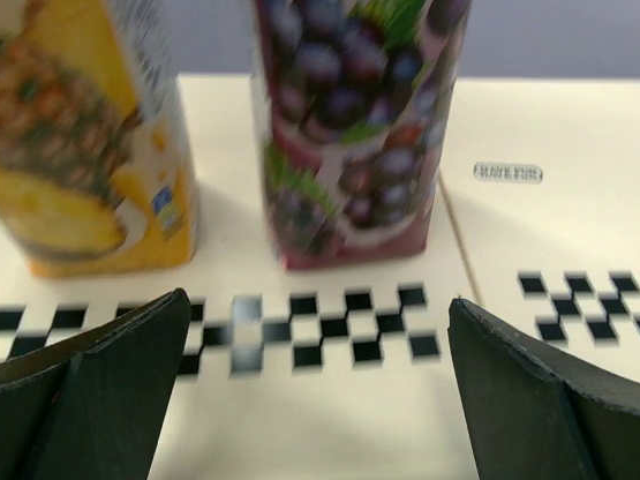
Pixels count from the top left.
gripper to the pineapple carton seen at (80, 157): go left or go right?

left

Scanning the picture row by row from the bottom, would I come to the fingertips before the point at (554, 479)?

no

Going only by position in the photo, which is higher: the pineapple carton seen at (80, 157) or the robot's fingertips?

the pineapple carton seen at (80, 157)

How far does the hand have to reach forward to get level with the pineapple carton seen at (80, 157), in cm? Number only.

2.5

